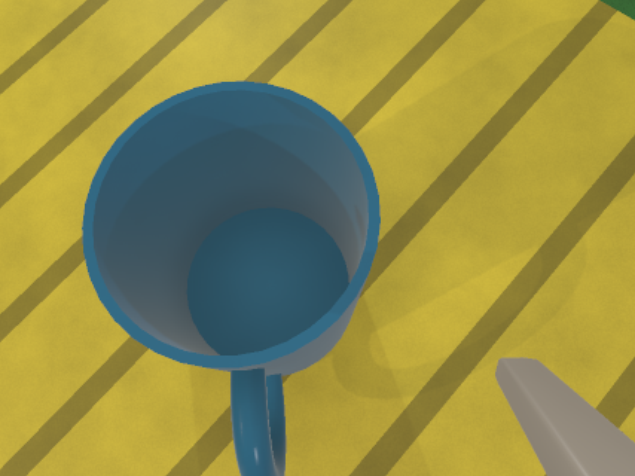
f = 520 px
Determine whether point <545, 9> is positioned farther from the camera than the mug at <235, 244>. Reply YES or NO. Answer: YES
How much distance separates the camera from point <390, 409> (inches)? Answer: ~9.0 in
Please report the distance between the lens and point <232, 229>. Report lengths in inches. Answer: ~9.7 in
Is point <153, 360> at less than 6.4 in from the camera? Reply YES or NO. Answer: NO
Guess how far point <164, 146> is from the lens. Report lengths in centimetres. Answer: ~16.2 cm
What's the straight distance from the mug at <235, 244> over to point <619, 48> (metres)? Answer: ~0.216 m
